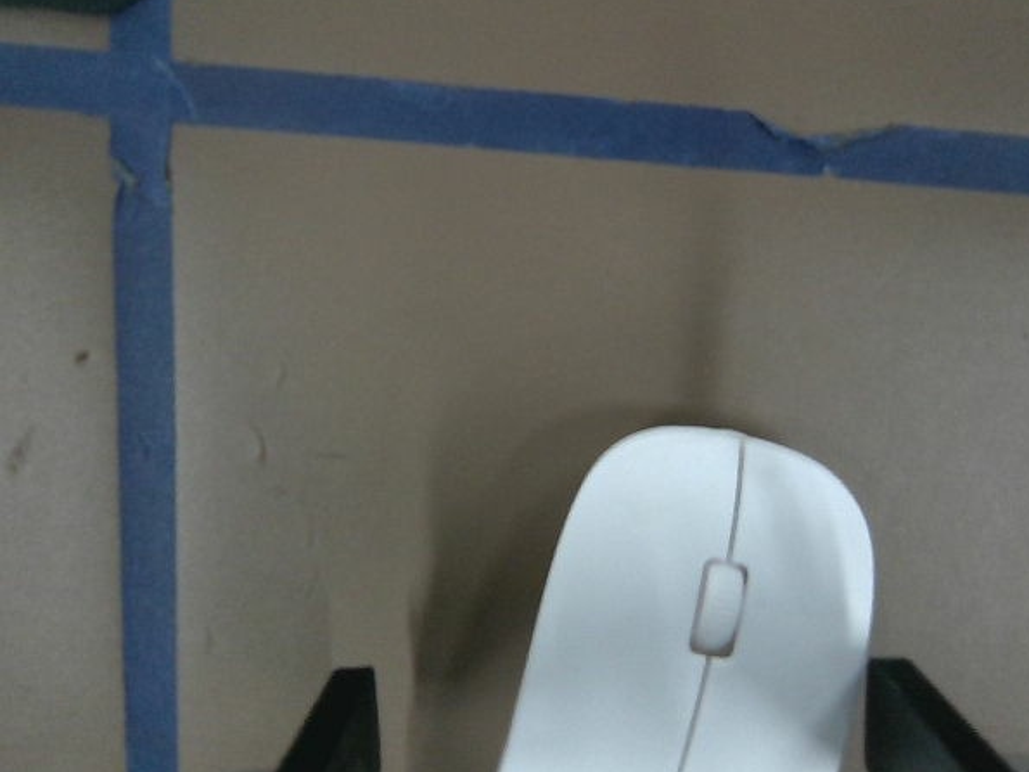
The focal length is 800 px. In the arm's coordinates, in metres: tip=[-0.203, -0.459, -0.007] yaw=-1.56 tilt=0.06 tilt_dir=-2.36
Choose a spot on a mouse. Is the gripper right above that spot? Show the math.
Mouse: at (694, 675)
Going straight down, the gripper lands at: (618, 686)
Error right in the image ≈ 0.010 m
Error up in the image ≈ 0.015 m
Image right, in the arm's axes = (cos(yaw), sin(yaw)) = (cos(-1.56), sin(-1.56)) = (0.011, -1.000)
Image up, in the arm's axes = (-sin(yaw), cos(yaw)) = (1.000, 0.011)
Move = error right · image right + error up · image up = 0.010 · (0.011, -1.000) + 0.015 · (1.000, 0.011) = (0.015, -0.010) m
Target = tip + move = (-0.203, -0.459) + (0.015, -0.010) = (-0.188, -0.469) m
Length of the move = √(0.015² + (-0.010)²) = 0.018 m
Lined up (within 0.02 m)? 0.018 < 0.02, so yes
